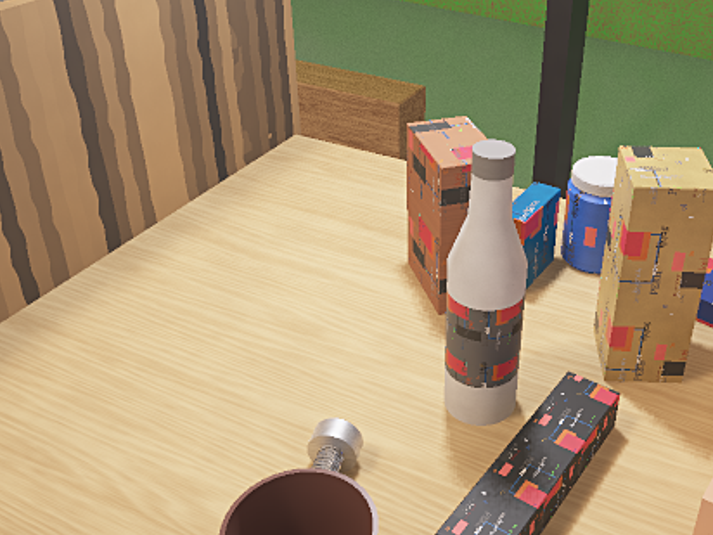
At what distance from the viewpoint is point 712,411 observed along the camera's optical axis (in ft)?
2.16

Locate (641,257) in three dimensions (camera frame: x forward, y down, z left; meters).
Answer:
(0.623, -0.008, -0.223)

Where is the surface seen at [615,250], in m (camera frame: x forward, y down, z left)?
(0.657, -0.014, -0.213)

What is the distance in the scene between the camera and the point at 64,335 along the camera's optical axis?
78.8 centimetres

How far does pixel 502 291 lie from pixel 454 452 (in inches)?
5.44

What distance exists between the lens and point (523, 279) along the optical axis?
0.60m

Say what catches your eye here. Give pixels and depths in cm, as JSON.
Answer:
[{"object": "box", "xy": [525, 487], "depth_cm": 56.1}, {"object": "jar", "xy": [587, 213], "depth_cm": 79.1}]

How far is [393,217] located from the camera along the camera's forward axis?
0.94 metres

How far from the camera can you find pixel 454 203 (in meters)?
0.72

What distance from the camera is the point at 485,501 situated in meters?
0.55

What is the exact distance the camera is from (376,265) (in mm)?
860

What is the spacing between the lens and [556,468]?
22.55 inches
